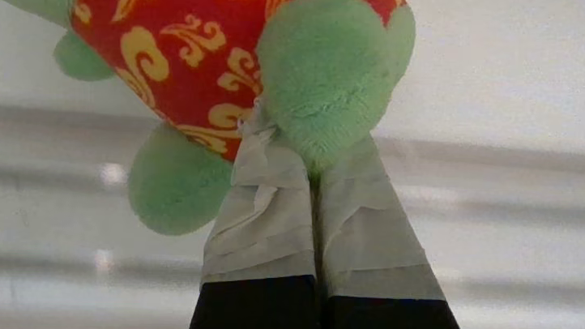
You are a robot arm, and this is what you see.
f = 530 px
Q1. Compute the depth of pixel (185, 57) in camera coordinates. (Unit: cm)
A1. 12.8 cm

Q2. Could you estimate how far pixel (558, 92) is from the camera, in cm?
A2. 33.0 cm

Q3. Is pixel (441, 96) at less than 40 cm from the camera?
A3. Yes

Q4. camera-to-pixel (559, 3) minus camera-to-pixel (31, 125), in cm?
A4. 7.4 cm

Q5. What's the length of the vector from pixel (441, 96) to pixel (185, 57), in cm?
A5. 21.7 cm

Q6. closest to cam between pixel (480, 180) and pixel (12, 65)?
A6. Pixel (12, 65)

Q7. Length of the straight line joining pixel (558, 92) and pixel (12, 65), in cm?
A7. 31.2 cm

